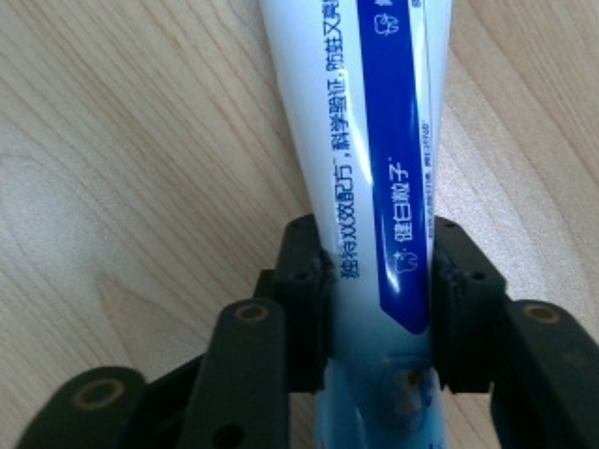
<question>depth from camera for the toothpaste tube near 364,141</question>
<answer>76 millimetres</answer>
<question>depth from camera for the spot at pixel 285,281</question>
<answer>74 millimetres</answer>
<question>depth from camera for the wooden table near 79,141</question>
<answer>119 millimetres</answer>
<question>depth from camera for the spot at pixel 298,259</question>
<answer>80 millimetres</answer>
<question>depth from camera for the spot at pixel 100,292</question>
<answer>122 millimetres</answer>
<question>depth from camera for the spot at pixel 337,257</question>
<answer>81 millimetres</answer>
